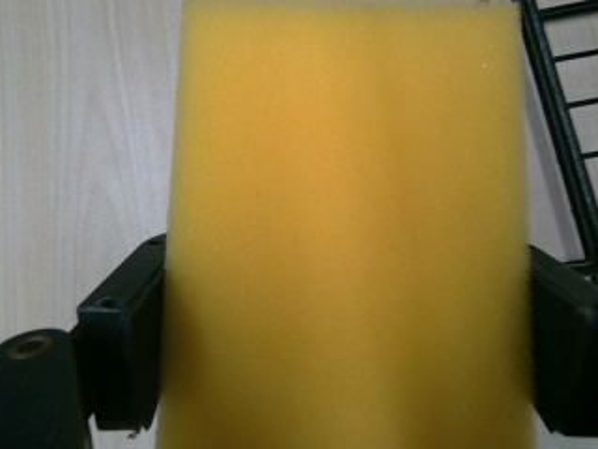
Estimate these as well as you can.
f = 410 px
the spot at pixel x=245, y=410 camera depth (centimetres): 6
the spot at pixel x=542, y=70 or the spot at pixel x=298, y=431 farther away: spot at pixel x=542, y=70
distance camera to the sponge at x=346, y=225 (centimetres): 6
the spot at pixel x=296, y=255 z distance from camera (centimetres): 6
